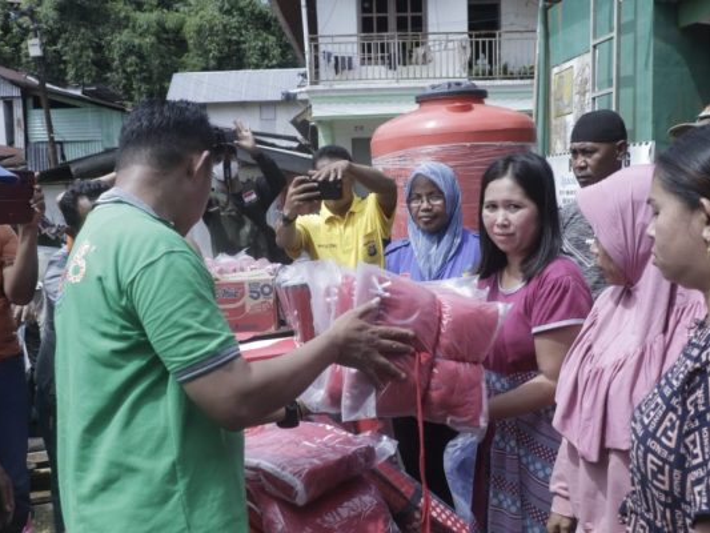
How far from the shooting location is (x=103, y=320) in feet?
5.49

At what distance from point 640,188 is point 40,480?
4.34 m

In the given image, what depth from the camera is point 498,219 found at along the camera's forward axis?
2558 millimetres

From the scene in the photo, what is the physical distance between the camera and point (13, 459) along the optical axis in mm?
3834

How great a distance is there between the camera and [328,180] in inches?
141

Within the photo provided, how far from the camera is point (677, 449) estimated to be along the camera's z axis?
58.6 inches

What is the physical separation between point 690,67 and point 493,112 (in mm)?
3462

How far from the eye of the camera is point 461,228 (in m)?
3.25

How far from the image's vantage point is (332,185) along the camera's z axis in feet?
11.7

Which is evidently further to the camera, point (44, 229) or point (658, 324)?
point (44, 229)

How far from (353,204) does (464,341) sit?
2.29 metres

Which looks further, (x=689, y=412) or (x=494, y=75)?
(x=494, y=75)

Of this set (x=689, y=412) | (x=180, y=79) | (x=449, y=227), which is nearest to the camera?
(x=689, y=412)

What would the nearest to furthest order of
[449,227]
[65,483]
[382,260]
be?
[65,483], [449,227], [382,260]

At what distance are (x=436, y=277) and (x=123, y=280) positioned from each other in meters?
1.70

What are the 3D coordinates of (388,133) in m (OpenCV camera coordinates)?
(0.21, -0.83, 5.13)

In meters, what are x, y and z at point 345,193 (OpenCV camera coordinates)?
(-0.05, -0.37, 4.23)

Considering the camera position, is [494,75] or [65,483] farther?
[494,75]

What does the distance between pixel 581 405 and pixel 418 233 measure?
135 cm

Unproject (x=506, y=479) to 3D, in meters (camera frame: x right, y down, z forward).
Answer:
(0.47, 0.66, 2.55)

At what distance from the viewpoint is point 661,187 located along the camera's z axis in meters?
1.67

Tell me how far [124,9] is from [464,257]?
34.6 m

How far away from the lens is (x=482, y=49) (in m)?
17.9
